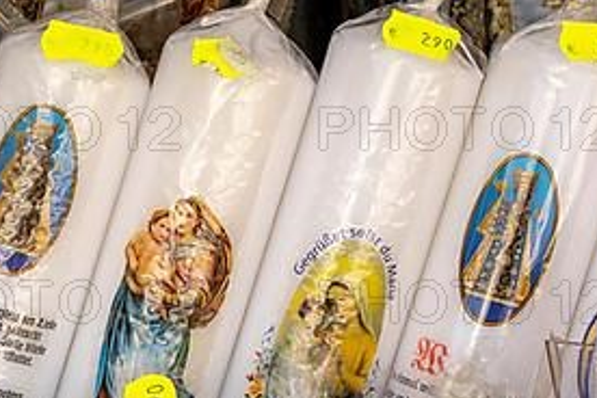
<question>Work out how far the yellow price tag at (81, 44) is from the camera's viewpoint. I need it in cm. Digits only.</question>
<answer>72.7</answer>
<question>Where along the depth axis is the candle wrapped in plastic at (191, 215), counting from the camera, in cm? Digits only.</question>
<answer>72.8</answer>
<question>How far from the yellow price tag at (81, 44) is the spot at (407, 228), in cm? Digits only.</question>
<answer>11.3</answer>
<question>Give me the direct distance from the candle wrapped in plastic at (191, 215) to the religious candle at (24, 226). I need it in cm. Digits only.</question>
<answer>5.0</answer>
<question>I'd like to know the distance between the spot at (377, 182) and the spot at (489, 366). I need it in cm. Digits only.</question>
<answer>6.5</answer>
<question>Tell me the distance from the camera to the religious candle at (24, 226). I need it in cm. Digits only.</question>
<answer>72.9</answer>
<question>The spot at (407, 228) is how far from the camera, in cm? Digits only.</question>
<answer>72.9</answer>
